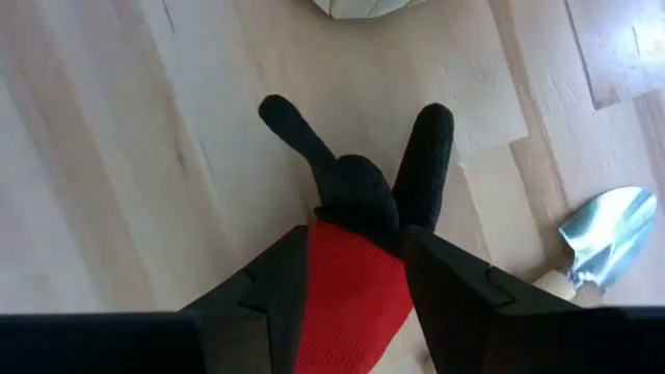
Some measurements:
A string stretched from the surface at (194, 260) to the surface at (489, 193) would measure 6.5 inches.
The depth at the surface at (411, 74) is 7.2 inches.
The distance from the camera to the surface at (194, 260) comes out to 6.9 inches.
Seen from the camera, the surface at (640, 74) lies at a depth of 7.8 inches.
The camera sees the surface at (232, 127) at a depth of 6.9 inches.
